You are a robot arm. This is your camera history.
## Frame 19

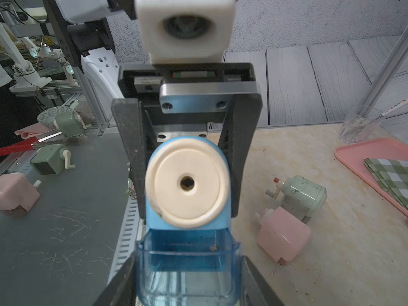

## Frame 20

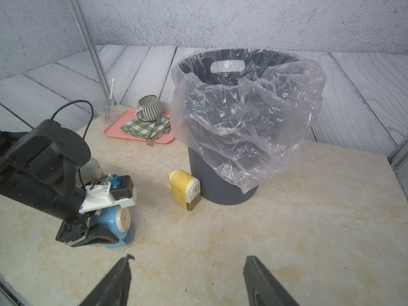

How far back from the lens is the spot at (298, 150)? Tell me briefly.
It's roughly 28.0 centimetres from the lens.

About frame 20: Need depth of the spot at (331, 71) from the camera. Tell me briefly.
Roughly 53.1 centimetres.

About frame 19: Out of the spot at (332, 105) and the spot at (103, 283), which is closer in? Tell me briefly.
The spot at (103, 283), I think.

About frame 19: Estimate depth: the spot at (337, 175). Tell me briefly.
Looks like 47.7 centimetres.

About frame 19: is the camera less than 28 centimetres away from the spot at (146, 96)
yes

